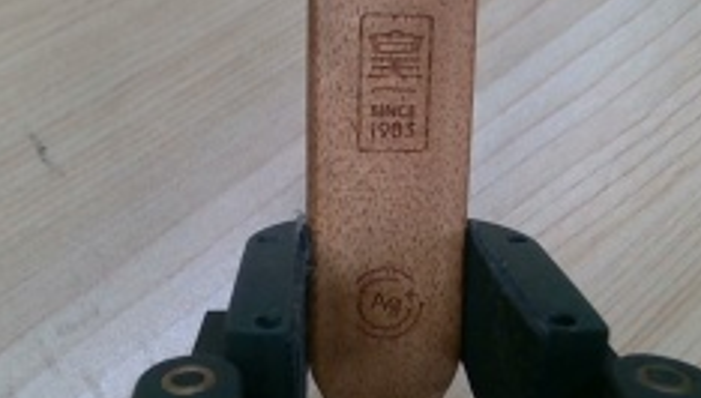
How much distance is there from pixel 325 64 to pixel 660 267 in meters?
0.13

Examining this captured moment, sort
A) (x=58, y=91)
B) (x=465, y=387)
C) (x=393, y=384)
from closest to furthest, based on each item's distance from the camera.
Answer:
(x=393, y=384) → (x=465, y=387) → (x=58, y=91)

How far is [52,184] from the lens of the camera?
18.0cm

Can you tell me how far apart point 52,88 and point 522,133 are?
0.14 m

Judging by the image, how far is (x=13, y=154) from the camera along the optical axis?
0.18 meters

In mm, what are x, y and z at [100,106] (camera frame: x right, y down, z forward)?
(-73, -27, 187)

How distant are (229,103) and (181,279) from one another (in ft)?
0.17

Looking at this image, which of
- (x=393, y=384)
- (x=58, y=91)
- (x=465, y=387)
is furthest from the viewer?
(x=58, y=91)

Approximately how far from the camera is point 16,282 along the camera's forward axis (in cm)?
17.2

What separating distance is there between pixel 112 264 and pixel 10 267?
1.11 inches

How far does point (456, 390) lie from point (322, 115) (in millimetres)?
100

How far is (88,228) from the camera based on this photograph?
0.580 ft

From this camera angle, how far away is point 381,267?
0.309 feet

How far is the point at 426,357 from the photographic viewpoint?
93 mm

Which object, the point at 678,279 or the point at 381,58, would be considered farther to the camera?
the point at 678,279

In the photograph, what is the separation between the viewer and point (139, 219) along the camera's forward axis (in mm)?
178

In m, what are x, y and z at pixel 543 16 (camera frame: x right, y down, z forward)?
(0.058, -0.055, 0.202)

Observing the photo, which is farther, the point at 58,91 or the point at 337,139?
the point at 58,91

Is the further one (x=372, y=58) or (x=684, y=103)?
(x=684, y=103)

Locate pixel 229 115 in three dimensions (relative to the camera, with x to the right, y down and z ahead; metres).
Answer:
(-0.035, -0.024, 0.188)

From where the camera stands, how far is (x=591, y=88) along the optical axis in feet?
0.64

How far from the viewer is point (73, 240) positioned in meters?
0.18
